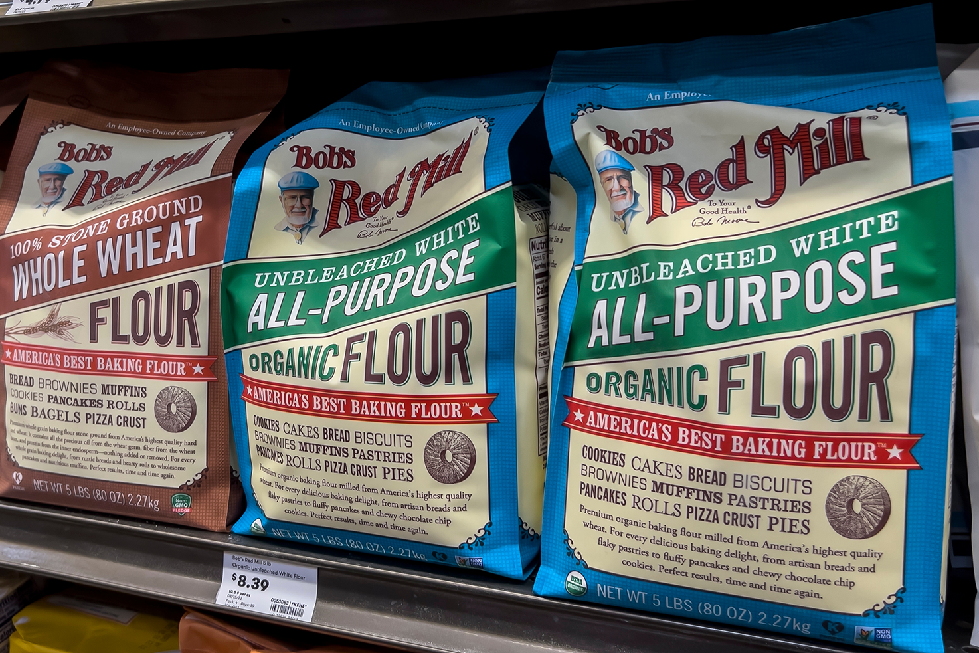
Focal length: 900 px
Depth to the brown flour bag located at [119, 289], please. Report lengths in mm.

562 millimetres

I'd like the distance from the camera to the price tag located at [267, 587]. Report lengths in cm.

52 centimetres

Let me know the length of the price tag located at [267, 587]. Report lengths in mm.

54 millimetres

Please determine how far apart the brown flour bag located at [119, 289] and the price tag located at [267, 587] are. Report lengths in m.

0.20 metres

